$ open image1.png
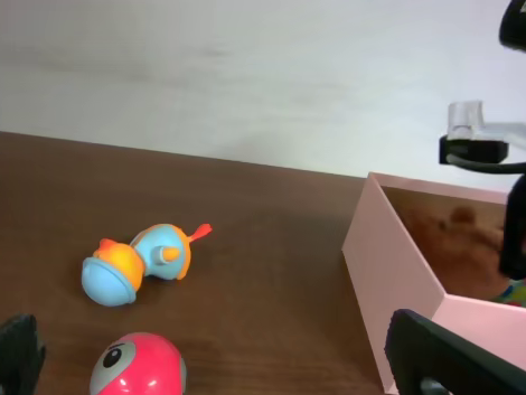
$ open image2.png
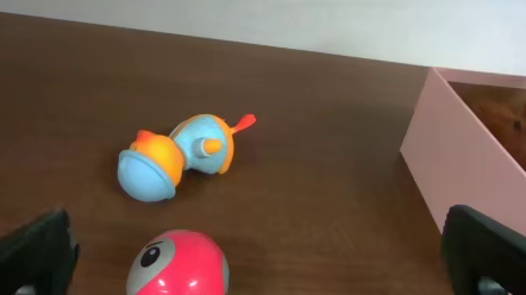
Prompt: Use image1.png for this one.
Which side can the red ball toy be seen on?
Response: left

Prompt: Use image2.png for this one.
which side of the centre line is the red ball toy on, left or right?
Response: left

